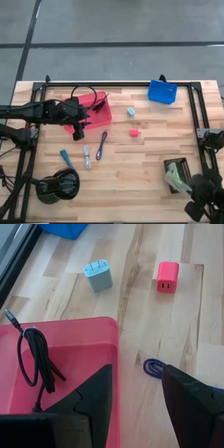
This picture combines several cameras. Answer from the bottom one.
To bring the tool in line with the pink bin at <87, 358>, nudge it left.
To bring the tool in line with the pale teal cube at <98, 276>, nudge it left.
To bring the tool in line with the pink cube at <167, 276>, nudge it right.
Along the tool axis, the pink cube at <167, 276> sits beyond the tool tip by 23.8 cm.
